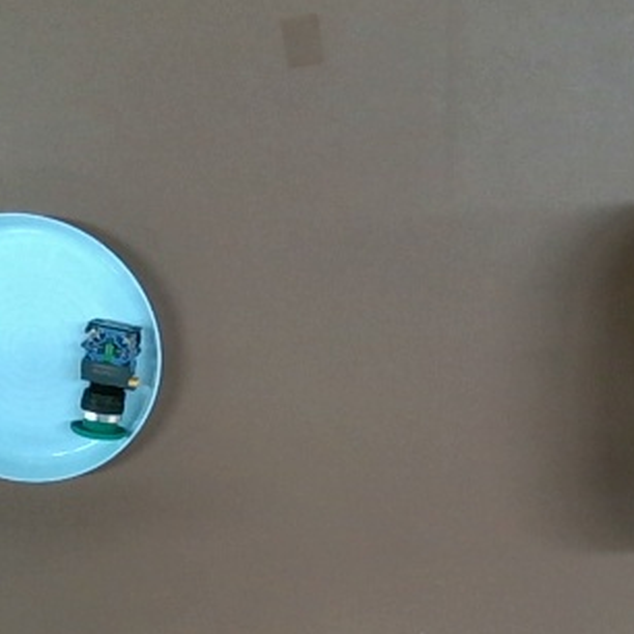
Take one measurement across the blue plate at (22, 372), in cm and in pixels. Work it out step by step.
True span ~ 18.4 cm
Opposite edges: (22, 214), (22, 479)
Apparent span = 479 - 214 = 265 px
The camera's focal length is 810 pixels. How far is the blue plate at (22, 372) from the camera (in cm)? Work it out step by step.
Depth = focal length * true span / apparent span = 810 * 18.4 / 265 = 56.2 cm
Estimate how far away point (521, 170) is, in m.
0.533
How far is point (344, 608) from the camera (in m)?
0.615
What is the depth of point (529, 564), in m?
0.608
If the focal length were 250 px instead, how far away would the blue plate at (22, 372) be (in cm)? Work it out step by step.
Depth = focal length * true span / apparent span = 250 * 18.4 / 265 = 17.4 cm
